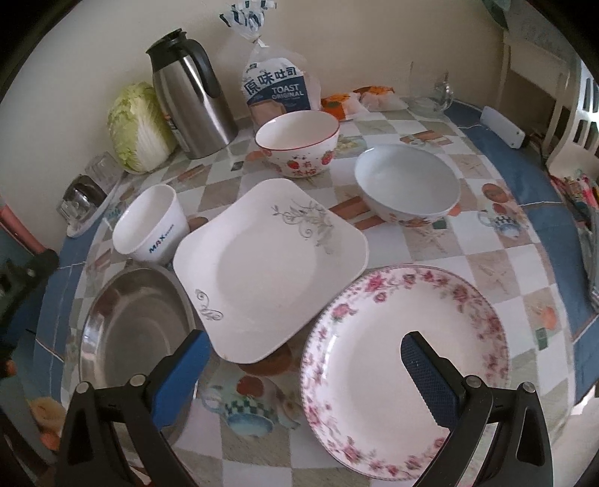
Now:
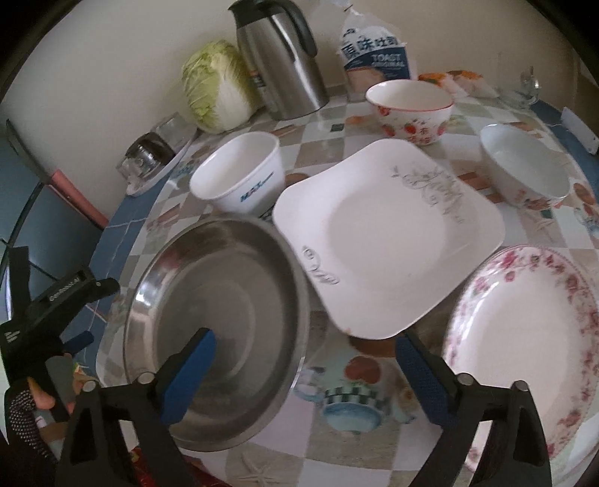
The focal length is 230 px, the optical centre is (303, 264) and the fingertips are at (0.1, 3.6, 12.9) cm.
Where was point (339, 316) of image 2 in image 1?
[219, 346]
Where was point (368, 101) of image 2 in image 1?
[257, 142]
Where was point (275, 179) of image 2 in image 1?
[176, 228]
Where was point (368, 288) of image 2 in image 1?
[245, 320]
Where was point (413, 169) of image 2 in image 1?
[291, 206]
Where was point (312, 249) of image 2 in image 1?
[202, 291]
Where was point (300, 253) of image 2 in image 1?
[193, 296]
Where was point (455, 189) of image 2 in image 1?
[327, 221]
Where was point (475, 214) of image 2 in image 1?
[341, 244]
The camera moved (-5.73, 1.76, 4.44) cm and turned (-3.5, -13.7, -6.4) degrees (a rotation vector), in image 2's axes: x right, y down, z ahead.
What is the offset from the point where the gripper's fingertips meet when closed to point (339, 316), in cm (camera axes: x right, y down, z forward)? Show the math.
Match in image 1: (219, 346)
Lens distortion: too large to triangulate
Depth by eye ≈ 14.9 cm
Right of the camera = (x − centre x) × depth / focal length = (339 − 303) × 14.9 / 230 = 2.3 cm
Down from the camera = (y − centre y) × depth / focal length = (316 − 264) × 14.9 / 230 = 3.4 cm
From the fingertips = (right, down, depth) − fingertips = (2.3, 3.4, 14.9) − (0.1, 3.6, 12.9) = (2.2, -0.2, 2.0) cm
Between the fingers? no
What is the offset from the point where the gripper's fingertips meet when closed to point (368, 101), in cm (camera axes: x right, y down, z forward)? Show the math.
Match in image 1: (257, 142)
Lens distortion: too large to triangulate
Depth by eye ≈ 21.7 cm
Right of the camera ≈ 7.8 cm
Down from the camera ≈ -19.4 cm
From the fingertips = (right, down, depth) − fingertips = (7.8, -19.4, 21.7) − (0.1, 3.6, 12.9) = (7.7, -23.0, 8.8) cm
Between the fingers? no
